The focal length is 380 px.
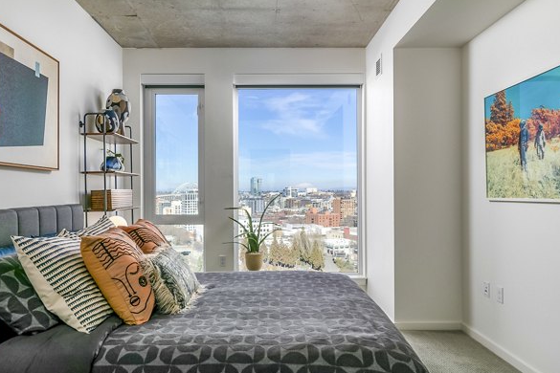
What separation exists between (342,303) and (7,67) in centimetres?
227

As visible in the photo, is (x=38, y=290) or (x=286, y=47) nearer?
(x=38, y=290)

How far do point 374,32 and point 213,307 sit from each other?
2.96 metres

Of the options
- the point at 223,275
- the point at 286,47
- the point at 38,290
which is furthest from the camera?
the point at 286,47

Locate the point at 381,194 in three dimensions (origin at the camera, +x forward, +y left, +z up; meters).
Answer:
(3.55, -0.94, -0.08)

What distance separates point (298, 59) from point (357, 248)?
2118 mm

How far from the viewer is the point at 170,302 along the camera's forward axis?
1.81 metres

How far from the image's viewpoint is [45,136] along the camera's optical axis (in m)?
2.50

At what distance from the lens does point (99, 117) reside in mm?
3146

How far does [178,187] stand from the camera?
4.12m

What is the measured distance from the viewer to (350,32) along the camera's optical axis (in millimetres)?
3643

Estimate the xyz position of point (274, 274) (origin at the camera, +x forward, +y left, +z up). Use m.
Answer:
(2.63, 0.04, -0.61)

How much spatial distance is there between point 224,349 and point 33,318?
0.76 meters

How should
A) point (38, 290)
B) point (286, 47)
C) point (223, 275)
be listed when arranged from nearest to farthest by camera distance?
point (38, 290) < point (223, 275) < point (286, 47)

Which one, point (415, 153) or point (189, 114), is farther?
point (189, 114)

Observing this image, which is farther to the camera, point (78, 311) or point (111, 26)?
point (111, 26)

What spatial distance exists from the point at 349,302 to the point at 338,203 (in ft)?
7.41

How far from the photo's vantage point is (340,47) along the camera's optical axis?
398 cm

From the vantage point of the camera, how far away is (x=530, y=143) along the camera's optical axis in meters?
2.34

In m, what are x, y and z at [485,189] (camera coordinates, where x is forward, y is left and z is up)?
(2.84, -1.53, -0.03)

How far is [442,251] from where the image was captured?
3.19 m

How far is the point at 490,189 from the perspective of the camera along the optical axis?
276 centimetres

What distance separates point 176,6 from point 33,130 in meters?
1.51
